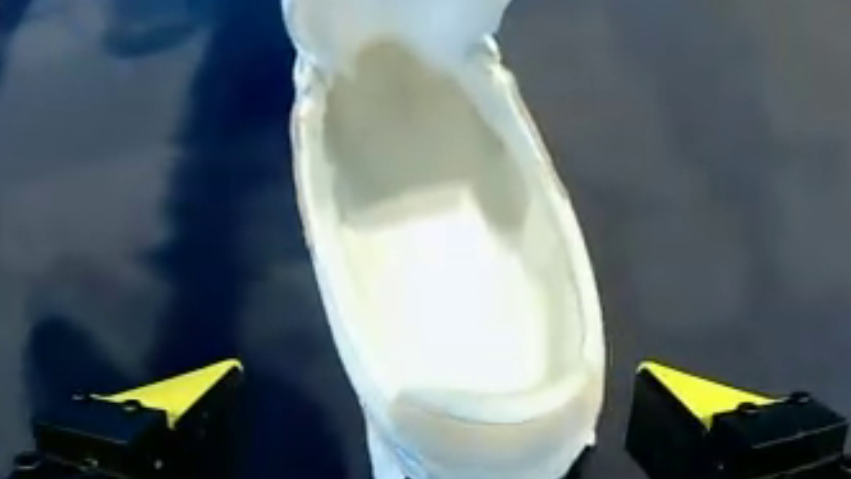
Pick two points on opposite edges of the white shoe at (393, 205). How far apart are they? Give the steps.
Physical span ≈ 8.4 cm
Opposite edges: (303, 222), (558, 176)
Span in the image = √((558 − 303)² + (222 − 176)²) = 259 px
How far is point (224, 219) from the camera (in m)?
0.27
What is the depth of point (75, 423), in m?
0.07
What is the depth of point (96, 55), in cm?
35.2
